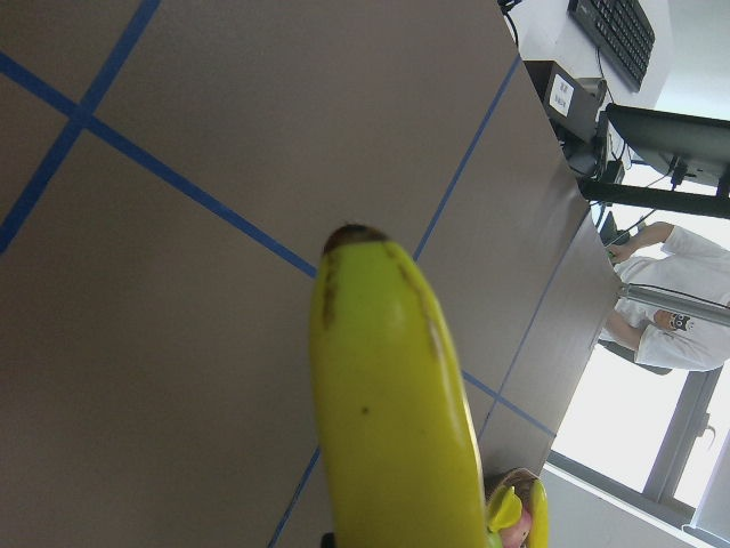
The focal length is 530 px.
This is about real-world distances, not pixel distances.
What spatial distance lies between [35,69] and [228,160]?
0.146 m

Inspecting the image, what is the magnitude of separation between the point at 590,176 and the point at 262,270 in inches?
35.05

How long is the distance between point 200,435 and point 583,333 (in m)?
0.950

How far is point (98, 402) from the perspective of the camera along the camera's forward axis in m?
0.404

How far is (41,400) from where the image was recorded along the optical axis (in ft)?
1.225

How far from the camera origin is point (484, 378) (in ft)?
2.889

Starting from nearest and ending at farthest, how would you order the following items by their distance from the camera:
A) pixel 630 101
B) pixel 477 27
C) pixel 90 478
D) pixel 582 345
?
pixel 90 478, pixel 477 27, pixel 582 345, pixel 630 101

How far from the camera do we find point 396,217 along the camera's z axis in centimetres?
60.6

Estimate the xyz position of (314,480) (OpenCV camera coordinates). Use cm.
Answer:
(-6.0, 23.9, 62.2)

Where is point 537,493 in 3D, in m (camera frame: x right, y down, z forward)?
(0.336, 0.423, 1.029)

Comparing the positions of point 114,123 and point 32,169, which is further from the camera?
point 114,123

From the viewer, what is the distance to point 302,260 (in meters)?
0.519

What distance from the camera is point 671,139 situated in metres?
0.904

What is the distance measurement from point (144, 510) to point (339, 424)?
419mm

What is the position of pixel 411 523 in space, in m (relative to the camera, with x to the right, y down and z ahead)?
(0.011, 0.056, 0.120)

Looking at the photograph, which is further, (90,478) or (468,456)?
(90,478)

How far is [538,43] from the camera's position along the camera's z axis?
0.925 metres

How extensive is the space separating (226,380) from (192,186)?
183 mm

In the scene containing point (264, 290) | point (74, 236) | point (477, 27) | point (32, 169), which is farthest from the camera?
point (477, 27)

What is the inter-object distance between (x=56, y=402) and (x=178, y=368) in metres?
0.094

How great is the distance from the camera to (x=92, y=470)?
0.416 meters

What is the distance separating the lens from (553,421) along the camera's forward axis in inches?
46.93

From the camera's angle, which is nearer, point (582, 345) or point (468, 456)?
point (468, 456)
